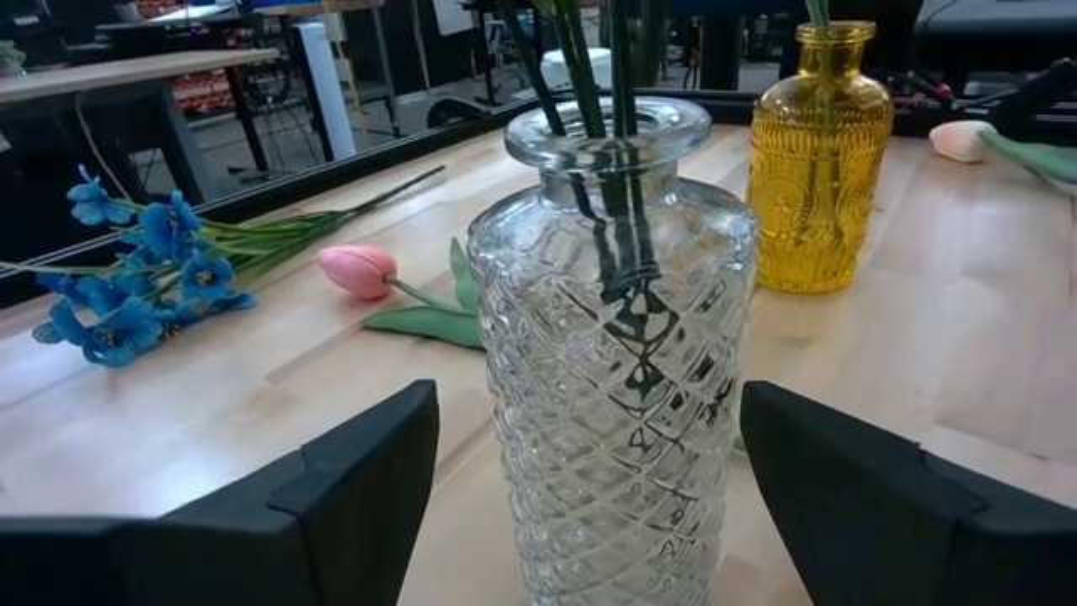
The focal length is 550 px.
Input: Suppose a calibration error shifted a marker from the leaf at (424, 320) to the yellow vase. In which direction is the shift, left or right? Format: JSON
Output: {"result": "right"}
Input: Imagine arms parked at each side of the frame. Which arm, left or right, would need to stretch more to reach the yellow vase? Format: JSON
Output: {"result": "left"}
